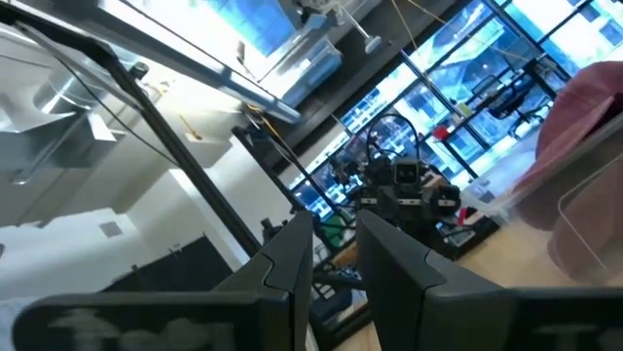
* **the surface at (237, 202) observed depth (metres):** 3.71
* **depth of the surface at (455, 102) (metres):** 4.22
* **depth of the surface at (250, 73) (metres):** 3.18
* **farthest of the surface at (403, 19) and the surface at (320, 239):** surface at (403, 19)
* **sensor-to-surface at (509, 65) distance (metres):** 4.04
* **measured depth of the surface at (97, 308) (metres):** 0.03
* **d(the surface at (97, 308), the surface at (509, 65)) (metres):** 4.98
